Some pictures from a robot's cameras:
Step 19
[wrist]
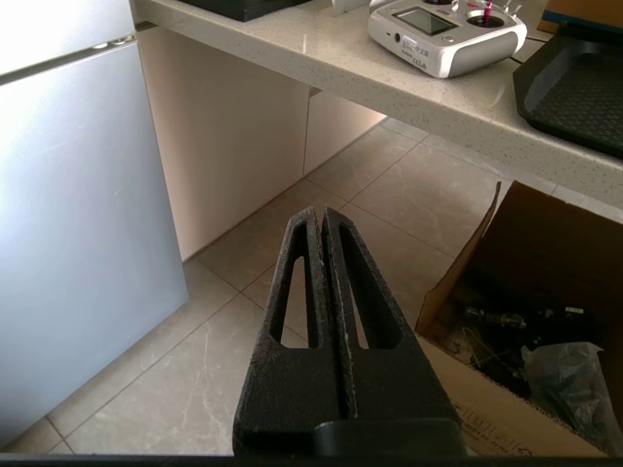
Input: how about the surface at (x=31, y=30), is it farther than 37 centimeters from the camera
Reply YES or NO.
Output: YES
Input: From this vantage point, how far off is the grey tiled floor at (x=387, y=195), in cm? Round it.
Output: 177 centimeters
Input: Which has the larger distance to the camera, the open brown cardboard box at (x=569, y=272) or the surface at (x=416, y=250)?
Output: the surface at (x=416, y=250)
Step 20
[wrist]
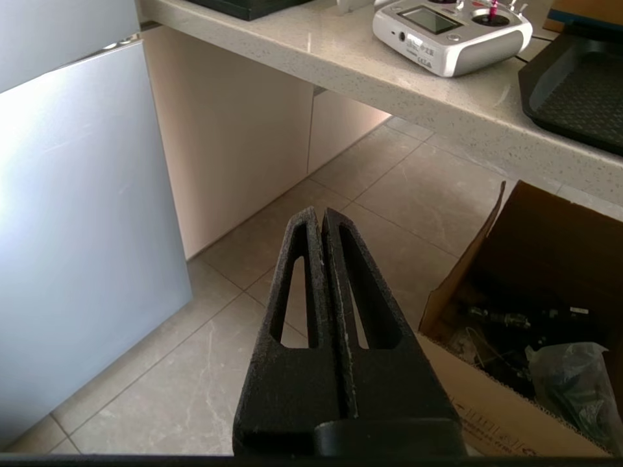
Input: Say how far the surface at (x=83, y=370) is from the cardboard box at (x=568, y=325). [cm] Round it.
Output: 139 centimeters
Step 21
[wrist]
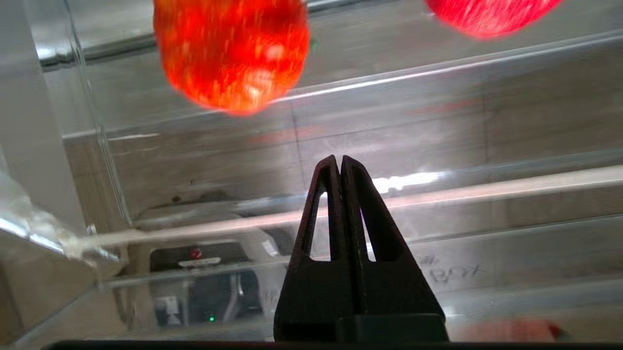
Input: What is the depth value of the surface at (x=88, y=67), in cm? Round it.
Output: 28 centimeters
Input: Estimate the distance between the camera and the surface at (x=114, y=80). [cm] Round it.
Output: 28 centimeters
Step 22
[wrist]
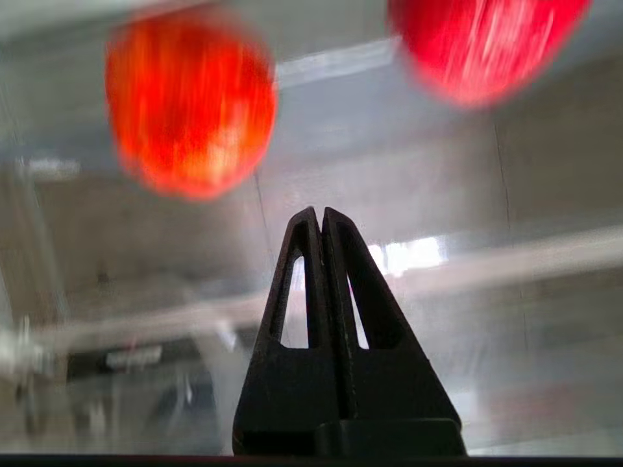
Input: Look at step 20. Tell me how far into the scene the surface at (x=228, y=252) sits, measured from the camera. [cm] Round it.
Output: 142 centimeters
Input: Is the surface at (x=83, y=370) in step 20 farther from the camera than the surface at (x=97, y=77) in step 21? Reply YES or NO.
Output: YES
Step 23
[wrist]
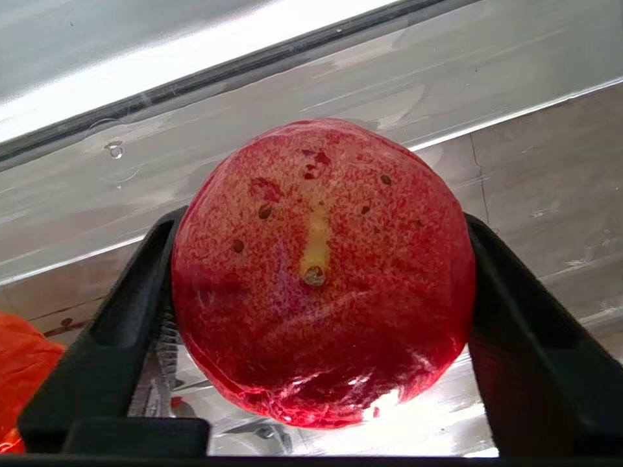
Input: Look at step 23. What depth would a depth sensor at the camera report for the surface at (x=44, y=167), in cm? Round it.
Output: 22 centimeters
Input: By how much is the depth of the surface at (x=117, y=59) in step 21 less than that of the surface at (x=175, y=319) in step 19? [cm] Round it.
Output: 96 centimeters
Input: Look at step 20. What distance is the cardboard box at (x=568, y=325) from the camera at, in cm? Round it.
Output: 132 centimeters
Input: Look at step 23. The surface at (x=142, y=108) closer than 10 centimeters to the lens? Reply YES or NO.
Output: NO
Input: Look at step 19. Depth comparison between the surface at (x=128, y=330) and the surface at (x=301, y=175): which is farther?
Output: the surface at (x=301, y=175)
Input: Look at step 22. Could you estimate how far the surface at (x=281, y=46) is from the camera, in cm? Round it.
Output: 31 centimeters
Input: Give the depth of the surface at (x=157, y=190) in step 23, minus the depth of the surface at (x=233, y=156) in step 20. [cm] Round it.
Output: -100 centimeters
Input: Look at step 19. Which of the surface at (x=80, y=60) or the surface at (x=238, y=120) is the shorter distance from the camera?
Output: the surface at (x=80, y=60)
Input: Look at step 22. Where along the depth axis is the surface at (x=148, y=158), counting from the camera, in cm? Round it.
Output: 19 centimeters
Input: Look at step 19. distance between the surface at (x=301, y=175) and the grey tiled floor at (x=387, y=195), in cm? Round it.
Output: 39 centimeters
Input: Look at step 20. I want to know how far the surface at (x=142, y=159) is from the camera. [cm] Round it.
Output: 86 centimeters
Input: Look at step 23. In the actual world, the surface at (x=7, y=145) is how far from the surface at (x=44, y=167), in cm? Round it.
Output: 2 centimeters
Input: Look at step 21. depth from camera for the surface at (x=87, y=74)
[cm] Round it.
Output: 28 centimeters
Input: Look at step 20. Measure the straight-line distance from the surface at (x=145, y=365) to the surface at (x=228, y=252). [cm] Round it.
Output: 45 centimeters
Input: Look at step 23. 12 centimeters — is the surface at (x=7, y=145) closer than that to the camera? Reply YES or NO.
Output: NO
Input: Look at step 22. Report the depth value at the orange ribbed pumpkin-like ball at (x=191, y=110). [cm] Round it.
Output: 18 centimeters
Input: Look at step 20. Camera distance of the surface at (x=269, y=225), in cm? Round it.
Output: 151 centimeters
